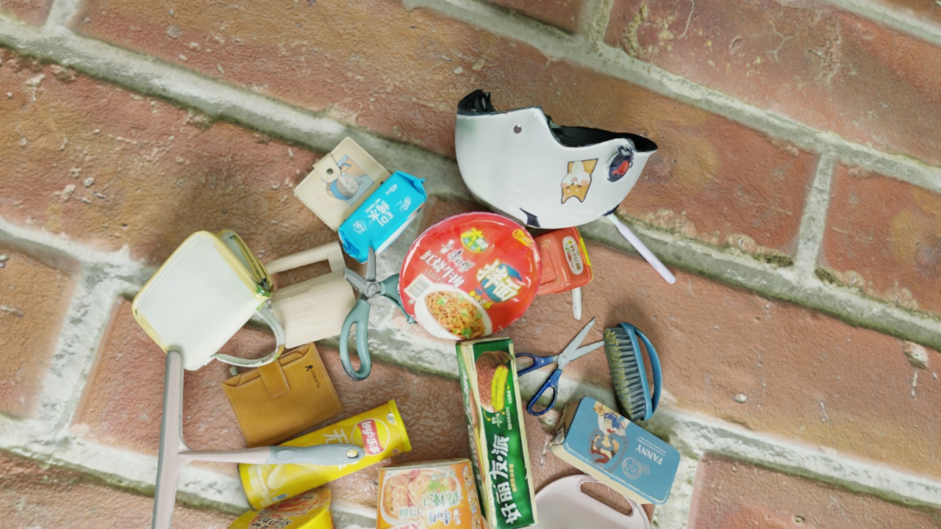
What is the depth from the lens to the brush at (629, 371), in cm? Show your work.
Opposite edges: (623, 322), (646, 420)
Real size parallel to the image plane ~ 14.5 cm
Size in pixels = sqrt((646 - 623)**2 + (420 - 322)**2) = 101 px
Focal length ~ 670 px
Distance from the camera = focal length * real size / size in pixels = 670 * 14.5 / 101 = 96.2 cm
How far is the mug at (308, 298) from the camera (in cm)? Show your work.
Opposite edges: (298, 252), (324, 339)
Real size parallel to the image plane ~ 12.0 cm
Size in pixels = sqrt((324 - 298)**2 + (339 - 252)**2) = 91 px
Distance from the camera = focal length * real size / size in pixels = 670 * 12.0 / 91 = 88.4 cm
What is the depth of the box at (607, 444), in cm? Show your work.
Opposite edges: (560, 420), (672, 485)
Real size parallel to the image plane ~ 18.0 cm
Size in pixels = sqrt((672 - 560)**2 + (485 - 420)**2) = 129 px
Distance from the camera = focal length * real size / size in pixels = 670 * 18.0 / 129 = 93.5 cm
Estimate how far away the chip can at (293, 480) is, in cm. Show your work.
Opposite edges: (243, 487), (404, 424)
Real size parallel to the image plane ~ 22.5 cm
Size in pixels = sqrt((404 - 243)**2 + (487 - 424)**2) = 173 px
Distance from the camera = focal length * real size / size in pixels = 670 * 22.5 / 173 = 87.1 cm
